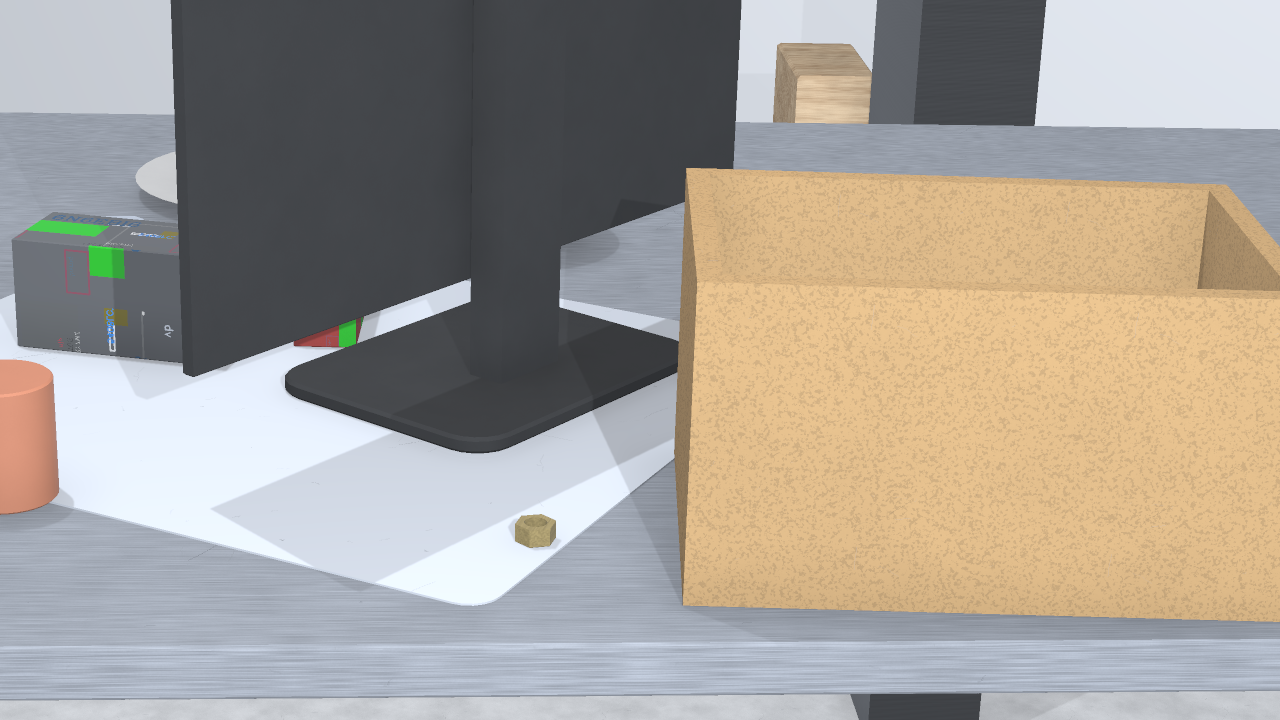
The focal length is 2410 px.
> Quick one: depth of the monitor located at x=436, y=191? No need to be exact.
5 feet
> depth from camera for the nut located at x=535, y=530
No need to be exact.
4 feet
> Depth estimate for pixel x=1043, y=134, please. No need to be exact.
7 feet
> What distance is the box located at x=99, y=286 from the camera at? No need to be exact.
5 feet
